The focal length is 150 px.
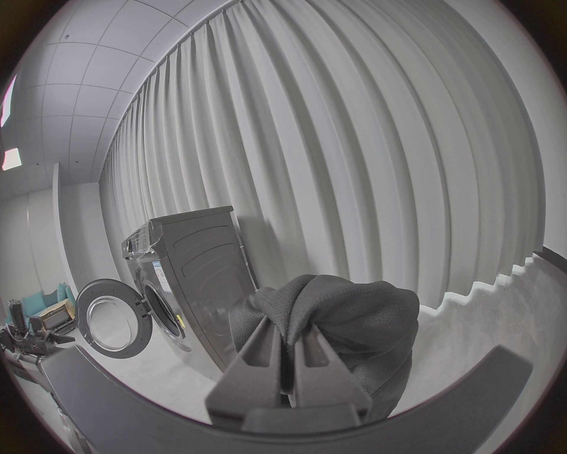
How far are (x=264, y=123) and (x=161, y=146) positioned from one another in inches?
41.33

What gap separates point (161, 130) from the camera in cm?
103.1

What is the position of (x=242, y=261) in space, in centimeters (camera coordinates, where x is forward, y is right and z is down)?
(73.7, -20.7, 17.2)

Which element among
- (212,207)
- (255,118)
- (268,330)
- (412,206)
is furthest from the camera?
(212,207)

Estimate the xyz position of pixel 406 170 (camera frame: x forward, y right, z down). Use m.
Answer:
(0.569, 0.565, -0.259)

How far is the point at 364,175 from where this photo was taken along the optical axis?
64.8 cm

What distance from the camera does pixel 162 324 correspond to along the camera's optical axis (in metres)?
0.60

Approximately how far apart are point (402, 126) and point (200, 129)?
1.21 m

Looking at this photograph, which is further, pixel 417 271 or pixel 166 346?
pixel 166 346

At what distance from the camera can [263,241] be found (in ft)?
3.01

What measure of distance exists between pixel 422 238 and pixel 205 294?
997mm

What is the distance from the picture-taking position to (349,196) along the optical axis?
0.67 meters

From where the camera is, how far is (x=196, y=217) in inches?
21.53

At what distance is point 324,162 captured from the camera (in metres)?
0.71

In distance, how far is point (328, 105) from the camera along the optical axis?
589 mm

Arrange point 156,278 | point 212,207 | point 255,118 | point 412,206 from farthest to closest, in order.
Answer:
point 212,207 → point 255,118 → point 412,206 → point 156,278

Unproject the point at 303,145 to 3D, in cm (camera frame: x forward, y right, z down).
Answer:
(66.5, 8.8, -38.1)

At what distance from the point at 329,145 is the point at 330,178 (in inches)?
6.38

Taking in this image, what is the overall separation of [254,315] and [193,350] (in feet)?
2.36

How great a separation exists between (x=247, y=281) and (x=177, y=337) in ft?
1.52

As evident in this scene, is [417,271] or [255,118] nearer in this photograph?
[417,271]

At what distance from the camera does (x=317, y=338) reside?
0.198ft

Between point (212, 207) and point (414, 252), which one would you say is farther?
point (212, 207)
